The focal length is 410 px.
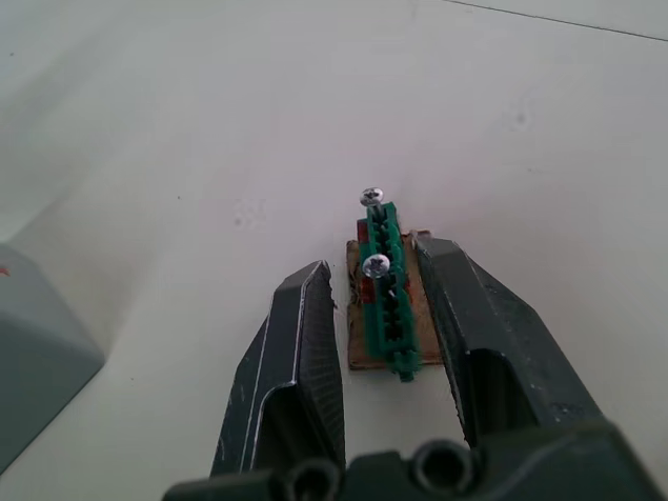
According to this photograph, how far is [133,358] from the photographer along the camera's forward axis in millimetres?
111

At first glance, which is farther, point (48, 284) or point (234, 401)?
point (48, 284)

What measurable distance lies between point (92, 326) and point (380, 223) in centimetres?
8.9

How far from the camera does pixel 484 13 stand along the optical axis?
0.168 metres

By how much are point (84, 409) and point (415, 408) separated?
0.084 meters

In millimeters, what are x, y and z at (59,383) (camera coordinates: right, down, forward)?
(-71, 34, 105)

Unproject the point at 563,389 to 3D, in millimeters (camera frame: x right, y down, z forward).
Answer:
(32, 19, 56)

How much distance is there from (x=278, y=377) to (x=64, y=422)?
0.257ft

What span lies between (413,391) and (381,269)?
3.0 cm

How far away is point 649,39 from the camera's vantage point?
14.6cm

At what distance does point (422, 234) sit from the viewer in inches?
4.61

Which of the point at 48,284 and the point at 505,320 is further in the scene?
the point at 48,284

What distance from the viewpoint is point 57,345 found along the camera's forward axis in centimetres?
10.0

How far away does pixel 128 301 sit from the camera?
0.121m

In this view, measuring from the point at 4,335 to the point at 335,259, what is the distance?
0.080 metres

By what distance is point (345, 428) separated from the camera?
3.43 inches

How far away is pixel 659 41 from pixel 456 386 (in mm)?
158

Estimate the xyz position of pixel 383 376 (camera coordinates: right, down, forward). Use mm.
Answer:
(12, 30, 97)

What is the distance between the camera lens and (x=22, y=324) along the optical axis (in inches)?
3.64

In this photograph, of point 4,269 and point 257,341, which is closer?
point 257,341

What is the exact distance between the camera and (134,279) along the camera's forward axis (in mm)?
125
